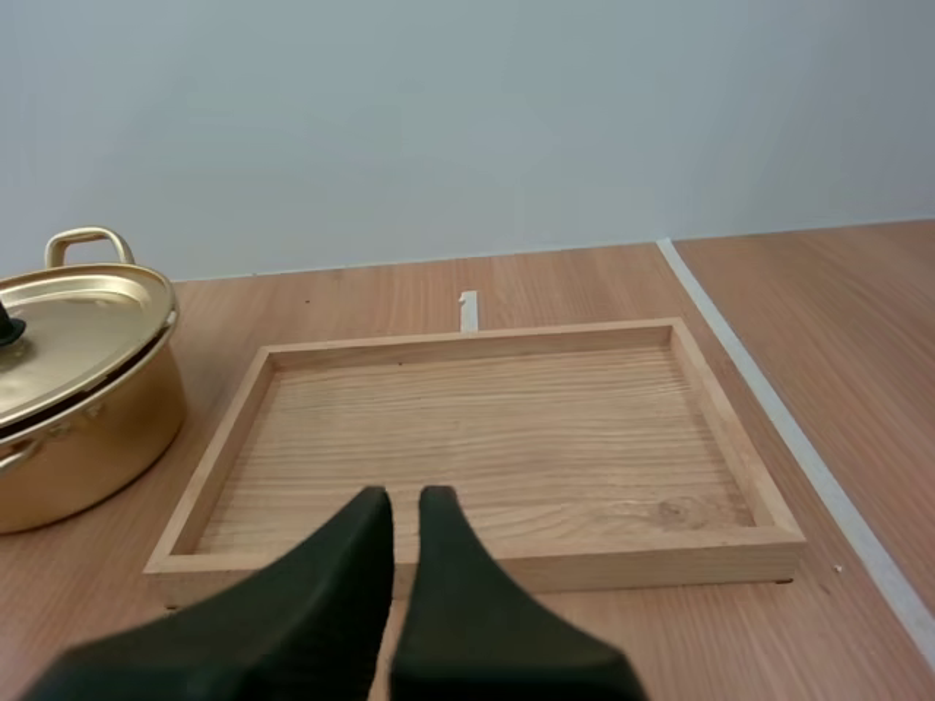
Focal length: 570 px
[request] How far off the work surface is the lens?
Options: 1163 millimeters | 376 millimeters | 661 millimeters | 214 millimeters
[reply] 214 millimeters
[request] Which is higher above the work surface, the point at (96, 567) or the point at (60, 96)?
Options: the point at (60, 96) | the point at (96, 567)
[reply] the point at (60, 96)
